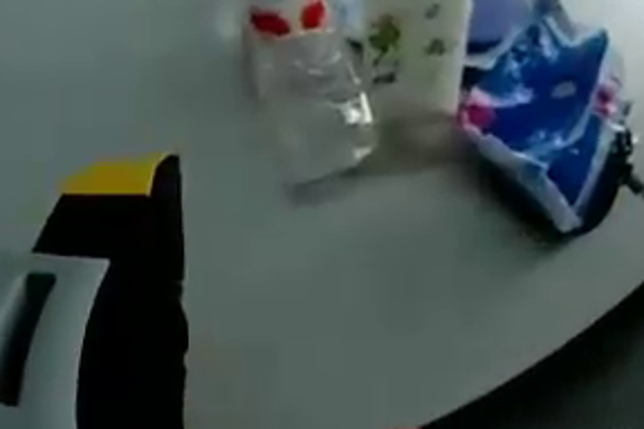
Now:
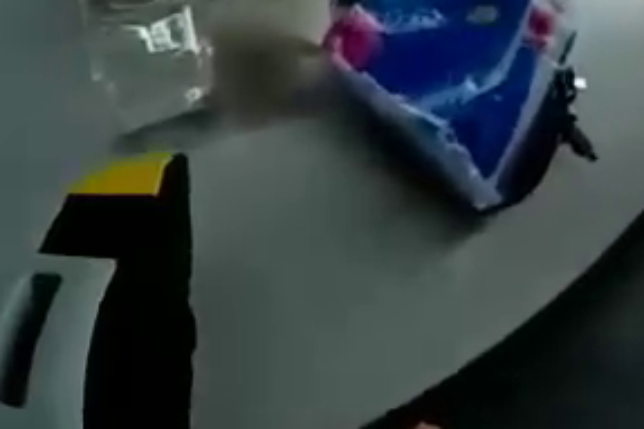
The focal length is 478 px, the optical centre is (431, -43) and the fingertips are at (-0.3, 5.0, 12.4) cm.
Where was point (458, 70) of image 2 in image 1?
[548, 130]
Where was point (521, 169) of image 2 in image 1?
[594, 203]
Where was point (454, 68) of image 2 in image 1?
[545, 129]
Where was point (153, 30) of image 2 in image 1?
[343, 109]
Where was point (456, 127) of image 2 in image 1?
[551, 169]
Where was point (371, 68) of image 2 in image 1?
[493, 131]
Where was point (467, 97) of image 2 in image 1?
[556, 149]
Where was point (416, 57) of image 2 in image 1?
[518, 123]
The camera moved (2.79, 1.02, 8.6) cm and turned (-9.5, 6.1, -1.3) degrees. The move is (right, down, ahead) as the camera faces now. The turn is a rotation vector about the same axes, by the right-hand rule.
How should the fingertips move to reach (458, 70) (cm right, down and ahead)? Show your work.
Same point in image 1: (548, 130)
Lens distortion: too large to triangulate
Depth by eye ≈ 20.8 cm
Right of the camera = (x - centre x) * depth / focal length = (458 - 431) * 20.8 / 478 = 1.2 cm
Down from the camera = (y - centre y) * depth / focal length = (70 - (-43)) * 20.8 / 478 = 4.9 cm
From the fingertips = (right, down, depth) - fingertips = (1.2, 4.9, 20.8) - (-0.3, 5.0, 12.4) = (1.5, -0.1, 8.4) cm
Between the fingers? no
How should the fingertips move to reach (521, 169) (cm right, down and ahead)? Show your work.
Same point in image 1: (594, 203)
Lens distortion: too large to triangulate
Depth by eye ≈ 22.6 cm
Right of the camera ≈ 4.6 cm
Down from the camera ≈ 10.9 cm
From the fingertips = (right, down, depth) - fingertips = (4.6, 10.9, 22.6) - (-0.3, 5.0, 12.4) = (4.9, 5.9, 10.2) cm
Between the fingers? no
